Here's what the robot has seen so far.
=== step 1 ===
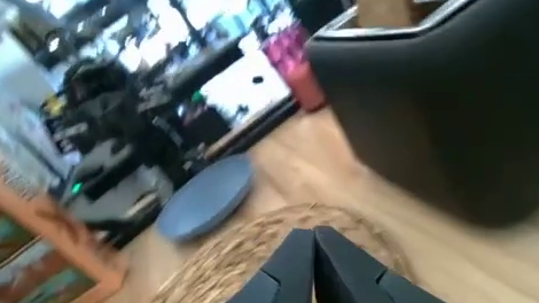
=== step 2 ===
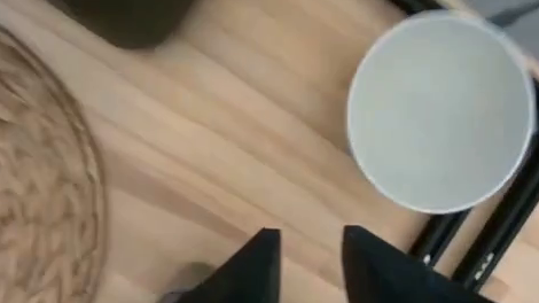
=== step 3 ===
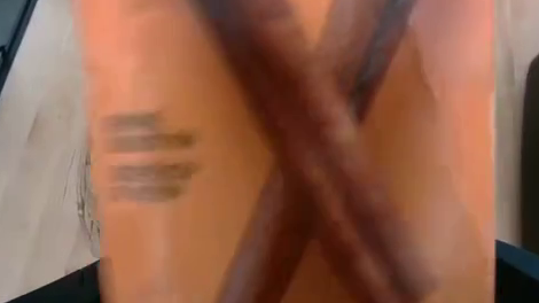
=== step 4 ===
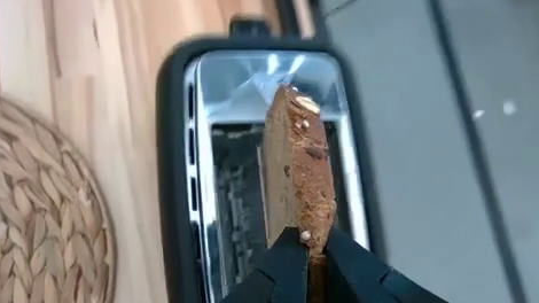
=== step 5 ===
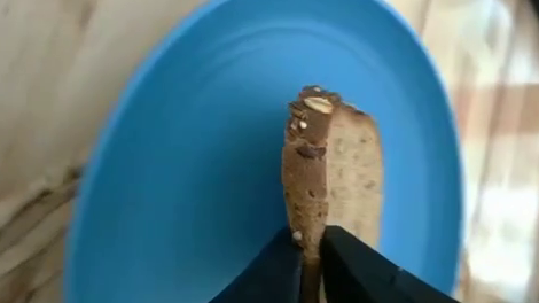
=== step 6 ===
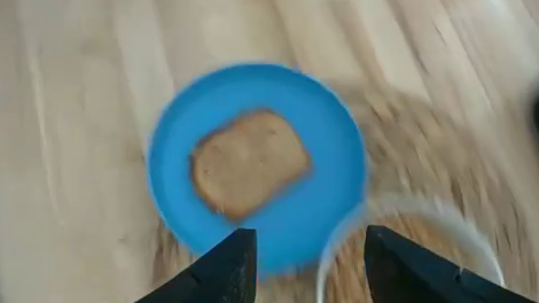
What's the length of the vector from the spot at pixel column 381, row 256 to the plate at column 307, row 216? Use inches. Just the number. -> 9.8
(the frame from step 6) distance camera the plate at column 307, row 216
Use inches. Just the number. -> 13.2
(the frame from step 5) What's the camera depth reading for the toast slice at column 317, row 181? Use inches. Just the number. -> 3.6
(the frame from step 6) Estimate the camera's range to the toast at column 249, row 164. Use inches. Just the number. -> 13.5
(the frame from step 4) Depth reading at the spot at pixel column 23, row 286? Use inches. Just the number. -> 12.7
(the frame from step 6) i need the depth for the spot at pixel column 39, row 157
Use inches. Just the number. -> 14.0
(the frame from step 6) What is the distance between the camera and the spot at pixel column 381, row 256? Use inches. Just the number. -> 3.5
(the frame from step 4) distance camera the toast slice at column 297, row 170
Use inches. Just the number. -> 3.9
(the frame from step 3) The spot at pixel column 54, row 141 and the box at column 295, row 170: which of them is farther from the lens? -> spot at pixel column 54, row 141
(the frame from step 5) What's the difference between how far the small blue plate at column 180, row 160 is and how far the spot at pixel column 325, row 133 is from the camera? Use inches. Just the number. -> 0.9
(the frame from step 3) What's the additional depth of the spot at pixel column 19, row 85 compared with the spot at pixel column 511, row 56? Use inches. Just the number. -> 3.1
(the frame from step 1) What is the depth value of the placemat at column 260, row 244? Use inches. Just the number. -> 18.0
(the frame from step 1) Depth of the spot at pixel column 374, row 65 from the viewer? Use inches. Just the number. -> 11.2
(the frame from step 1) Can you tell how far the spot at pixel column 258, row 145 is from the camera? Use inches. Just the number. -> 30.2
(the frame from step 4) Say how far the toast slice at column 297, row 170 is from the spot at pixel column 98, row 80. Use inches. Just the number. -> 13.8
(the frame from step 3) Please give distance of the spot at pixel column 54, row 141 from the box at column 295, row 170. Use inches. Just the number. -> 16.7
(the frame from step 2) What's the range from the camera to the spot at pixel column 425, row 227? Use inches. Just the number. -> 14.1
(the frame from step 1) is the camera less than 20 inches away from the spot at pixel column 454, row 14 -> Yes.
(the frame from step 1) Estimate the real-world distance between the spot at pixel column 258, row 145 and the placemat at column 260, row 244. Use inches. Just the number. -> 13.2
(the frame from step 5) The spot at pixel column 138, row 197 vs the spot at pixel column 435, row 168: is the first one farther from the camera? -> No.
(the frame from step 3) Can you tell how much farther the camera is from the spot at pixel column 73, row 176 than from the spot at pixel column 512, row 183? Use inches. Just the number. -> 2.6
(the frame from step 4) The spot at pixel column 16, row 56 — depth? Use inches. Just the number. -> 14.9
